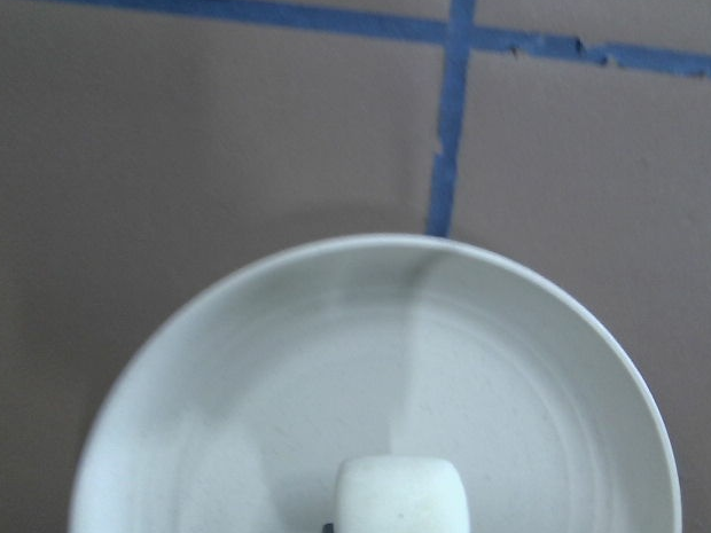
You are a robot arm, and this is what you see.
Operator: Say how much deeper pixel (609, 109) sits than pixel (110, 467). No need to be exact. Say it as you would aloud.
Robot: Three centimetres.
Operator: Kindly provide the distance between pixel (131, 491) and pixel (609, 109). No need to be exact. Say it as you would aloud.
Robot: Twenty-five centimetres.
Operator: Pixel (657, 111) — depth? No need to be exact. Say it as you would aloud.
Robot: Twenty-three centimetres.
